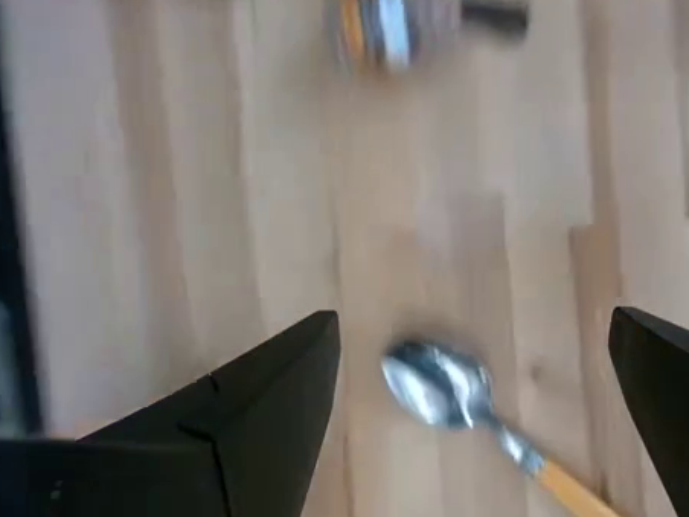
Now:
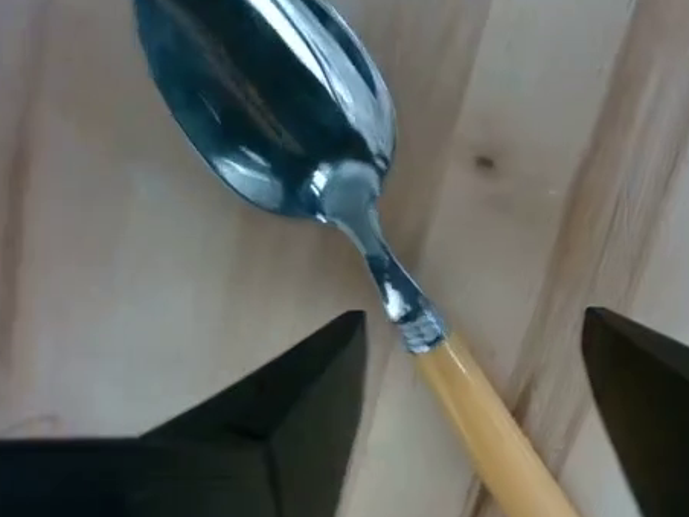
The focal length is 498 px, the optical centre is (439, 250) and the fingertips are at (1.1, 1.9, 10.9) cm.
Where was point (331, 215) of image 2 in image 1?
[474, 418]
